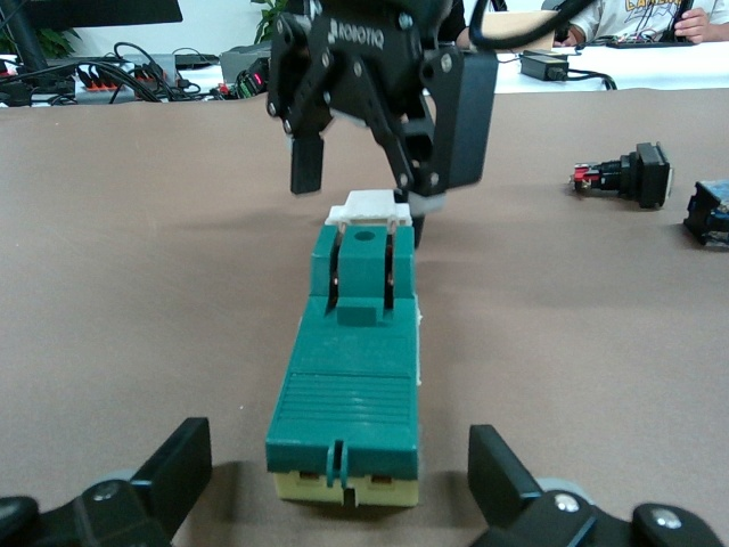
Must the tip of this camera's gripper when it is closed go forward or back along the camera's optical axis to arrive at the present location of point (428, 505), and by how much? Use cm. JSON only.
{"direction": "back", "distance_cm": 2.8}

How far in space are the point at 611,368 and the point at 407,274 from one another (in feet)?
0.312

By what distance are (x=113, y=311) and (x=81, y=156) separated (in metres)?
0.316

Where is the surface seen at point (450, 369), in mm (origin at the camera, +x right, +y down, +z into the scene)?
(35, 38, 185)

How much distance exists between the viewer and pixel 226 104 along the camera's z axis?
2.142 ft

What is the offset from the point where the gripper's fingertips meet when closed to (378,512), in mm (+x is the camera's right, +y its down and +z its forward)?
(14, 9, -30)

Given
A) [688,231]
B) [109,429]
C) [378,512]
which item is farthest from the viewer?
[688,231]

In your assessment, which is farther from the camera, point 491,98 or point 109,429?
point 491,98

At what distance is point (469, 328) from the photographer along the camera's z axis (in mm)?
208

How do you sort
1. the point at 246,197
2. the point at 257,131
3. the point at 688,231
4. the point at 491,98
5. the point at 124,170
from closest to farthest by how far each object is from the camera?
the point at 491,98, the point at 688,231, the point at 246,197, the point at 124,170, the point at 257,131

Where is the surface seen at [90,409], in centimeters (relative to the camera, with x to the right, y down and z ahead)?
(-10.9, 5.2, 17.2)

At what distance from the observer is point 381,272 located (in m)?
0.172

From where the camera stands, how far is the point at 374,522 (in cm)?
13.2

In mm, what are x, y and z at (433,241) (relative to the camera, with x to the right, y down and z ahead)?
(41, -24, 281)

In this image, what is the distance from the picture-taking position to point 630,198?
12.82 inches

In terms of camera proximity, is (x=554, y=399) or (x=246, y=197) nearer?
(x=554, y=399)

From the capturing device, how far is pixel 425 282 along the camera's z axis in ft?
0.793

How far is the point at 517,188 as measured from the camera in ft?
1.149

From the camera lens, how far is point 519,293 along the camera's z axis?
230 millimetres

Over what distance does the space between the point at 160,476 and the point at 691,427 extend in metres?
0.176

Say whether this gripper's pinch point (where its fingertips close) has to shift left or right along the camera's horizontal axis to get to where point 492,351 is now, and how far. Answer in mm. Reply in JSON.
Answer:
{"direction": "right", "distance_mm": 65}

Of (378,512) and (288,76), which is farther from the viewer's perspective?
(288,76)

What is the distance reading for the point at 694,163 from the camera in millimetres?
385

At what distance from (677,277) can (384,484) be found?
8.06 inches

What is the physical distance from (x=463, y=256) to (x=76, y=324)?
210 millimetres

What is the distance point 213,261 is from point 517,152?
12.08 inches

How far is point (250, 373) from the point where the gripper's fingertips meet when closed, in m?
0.051
